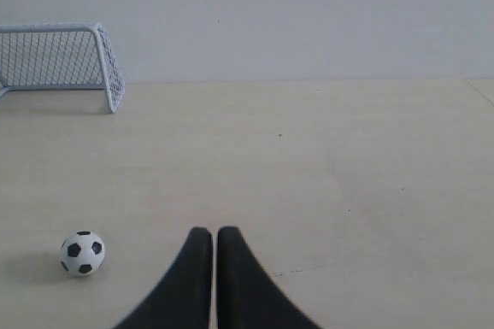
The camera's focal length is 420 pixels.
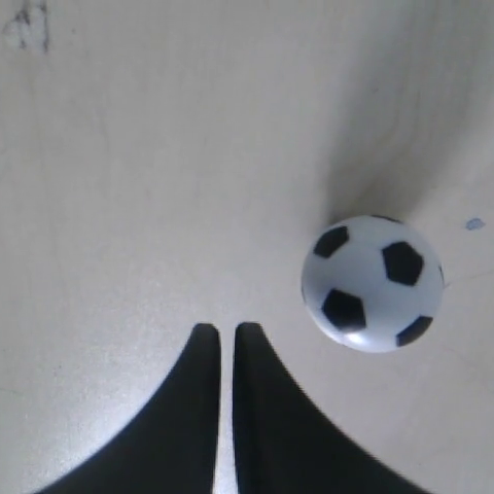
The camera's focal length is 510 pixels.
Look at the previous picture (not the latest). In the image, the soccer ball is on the left.
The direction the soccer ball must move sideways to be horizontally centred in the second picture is left.
